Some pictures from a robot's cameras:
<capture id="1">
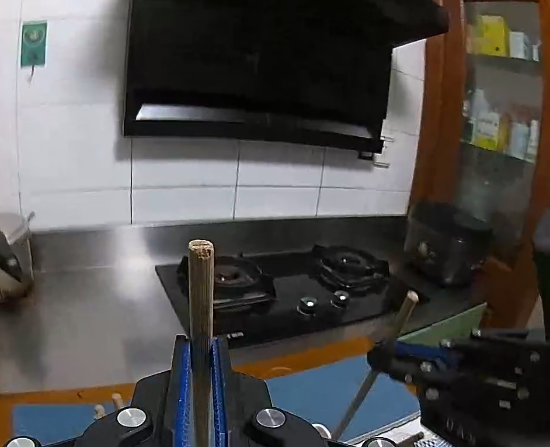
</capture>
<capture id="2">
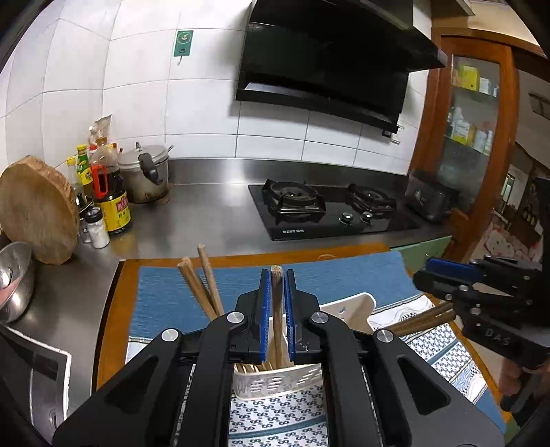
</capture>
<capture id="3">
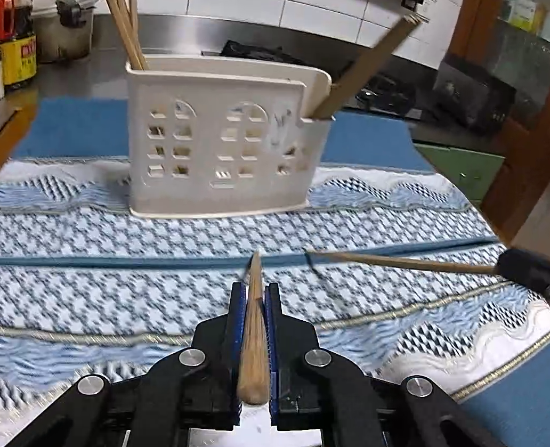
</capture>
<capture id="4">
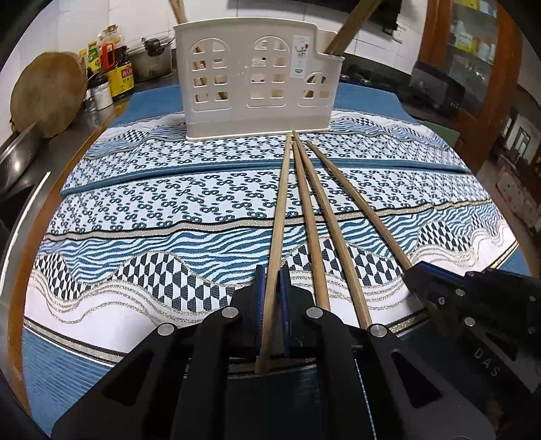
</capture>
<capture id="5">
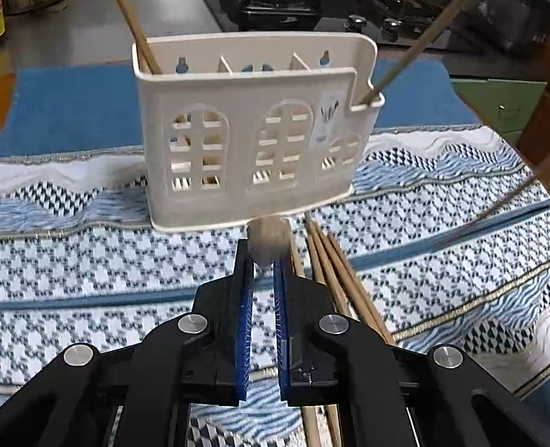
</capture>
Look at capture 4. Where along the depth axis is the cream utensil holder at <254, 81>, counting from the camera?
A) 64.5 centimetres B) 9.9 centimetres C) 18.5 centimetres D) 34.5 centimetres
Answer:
C)
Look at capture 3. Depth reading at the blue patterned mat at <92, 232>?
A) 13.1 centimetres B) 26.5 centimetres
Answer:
B)
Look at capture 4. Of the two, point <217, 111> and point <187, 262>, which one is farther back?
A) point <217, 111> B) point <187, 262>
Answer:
A)
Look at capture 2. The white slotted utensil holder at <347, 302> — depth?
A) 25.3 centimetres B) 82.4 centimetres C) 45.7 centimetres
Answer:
A)
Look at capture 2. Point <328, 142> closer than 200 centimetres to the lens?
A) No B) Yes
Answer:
B)
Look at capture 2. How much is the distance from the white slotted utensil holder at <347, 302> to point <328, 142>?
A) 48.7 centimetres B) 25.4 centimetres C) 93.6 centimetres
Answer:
C)
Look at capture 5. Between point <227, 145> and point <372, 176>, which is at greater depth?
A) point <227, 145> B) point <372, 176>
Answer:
B)
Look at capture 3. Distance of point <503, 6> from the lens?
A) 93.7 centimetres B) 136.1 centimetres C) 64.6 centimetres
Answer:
A)
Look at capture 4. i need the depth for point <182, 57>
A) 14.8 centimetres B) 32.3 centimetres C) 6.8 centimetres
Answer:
A)
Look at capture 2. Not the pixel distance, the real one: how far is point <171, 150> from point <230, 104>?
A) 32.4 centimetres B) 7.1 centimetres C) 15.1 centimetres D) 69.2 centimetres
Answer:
A)
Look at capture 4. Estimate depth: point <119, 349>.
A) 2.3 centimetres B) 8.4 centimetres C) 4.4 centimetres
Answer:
B)
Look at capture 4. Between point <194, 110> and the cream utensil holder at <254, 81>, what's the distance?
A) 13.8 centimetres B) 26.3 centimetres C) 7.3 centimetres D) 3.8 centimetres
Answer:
C)
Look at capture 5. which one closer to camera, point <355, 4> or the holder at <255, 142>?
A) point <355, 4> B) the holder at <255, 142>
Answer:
B)
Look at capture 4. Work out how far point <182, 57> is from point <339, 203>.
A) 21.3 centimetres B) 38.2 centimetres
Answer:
A)
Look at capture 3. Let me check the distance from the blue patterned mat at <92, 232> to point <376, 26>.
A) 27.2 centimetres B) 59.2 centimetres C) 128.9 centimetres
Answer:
C)
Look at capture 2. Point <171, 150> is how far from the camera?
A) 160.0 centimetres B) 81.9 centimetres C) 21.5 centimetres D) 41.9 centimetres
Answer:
B)
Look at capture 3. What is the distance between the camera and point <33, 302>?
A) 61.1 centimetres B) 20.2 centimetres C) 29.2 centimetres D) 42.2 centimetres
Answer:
B)
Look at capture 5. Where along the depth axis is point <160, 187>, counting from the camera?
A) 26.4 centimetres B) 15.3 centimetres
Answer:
A)
